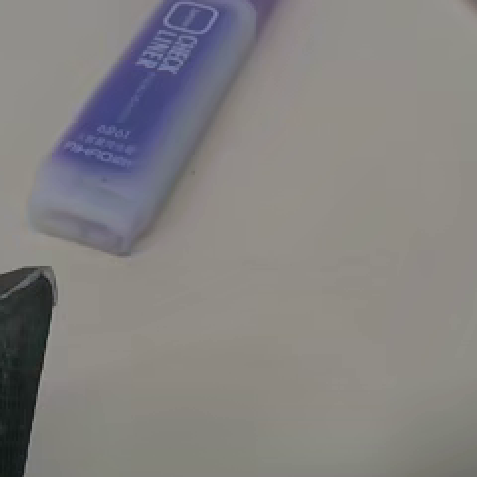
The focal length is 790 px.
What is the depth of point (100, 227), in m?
0.158
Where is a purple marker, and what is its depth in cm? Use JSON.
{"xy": [161, 80], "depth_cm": 17.7}
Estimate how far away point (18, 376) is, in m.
0.088
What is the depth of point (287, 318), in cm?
14.9
